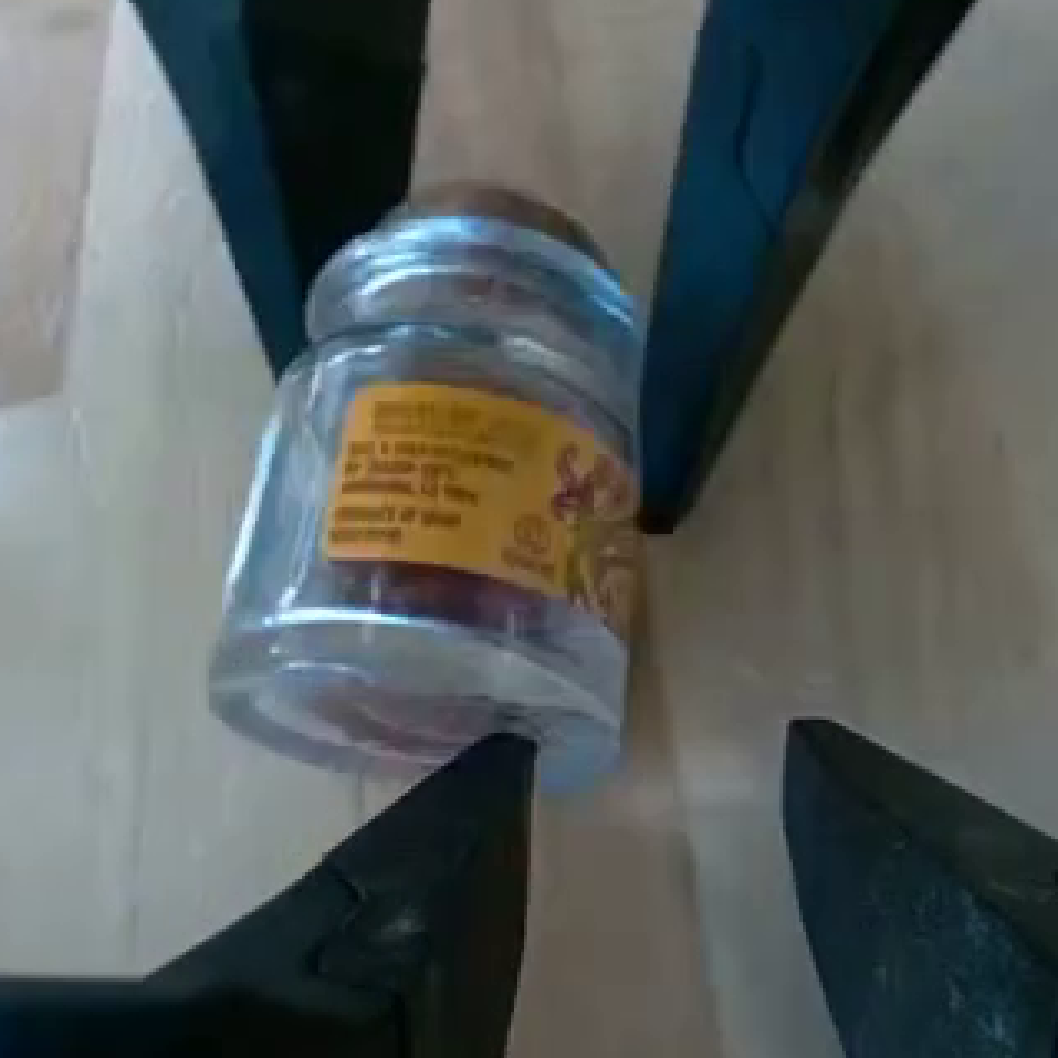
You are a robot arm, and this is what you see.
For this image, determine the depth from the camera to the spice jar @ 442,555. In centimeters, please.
Roughly 9.6 centimeters from the viewpoint.
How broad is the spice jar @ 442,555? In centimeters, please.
Just about 3.8 centimeters.
